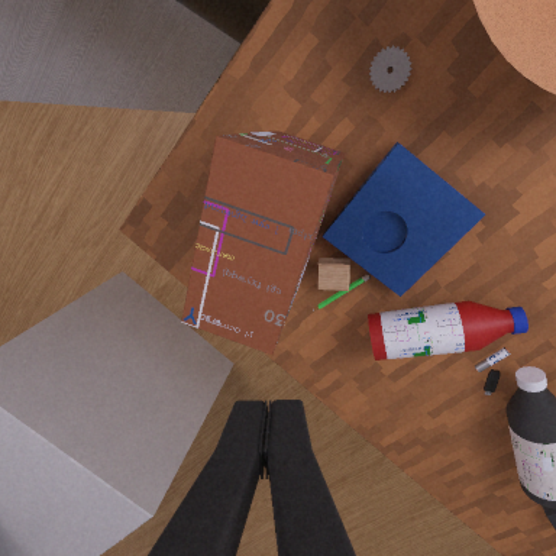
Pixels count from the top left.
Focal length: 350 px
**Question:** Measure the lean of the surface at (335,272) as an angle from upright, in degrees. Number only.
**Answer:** 88

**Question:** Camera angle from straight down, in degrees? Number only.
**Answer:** 26

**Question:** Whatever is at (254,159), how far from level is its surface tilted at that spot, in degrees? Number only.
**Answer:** 0

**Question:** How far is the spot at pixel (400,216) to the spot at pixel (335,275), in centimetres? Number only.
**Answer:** 10.0

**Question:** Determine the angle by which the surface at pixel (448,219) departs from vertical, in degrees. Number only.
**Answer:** 90

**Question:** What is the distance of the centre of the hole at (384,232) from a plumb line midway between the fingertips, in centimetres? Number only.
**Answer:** 6.4

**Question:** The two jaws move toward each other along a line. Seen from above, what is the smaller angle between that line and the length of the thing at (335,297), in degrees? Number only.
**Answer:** 37

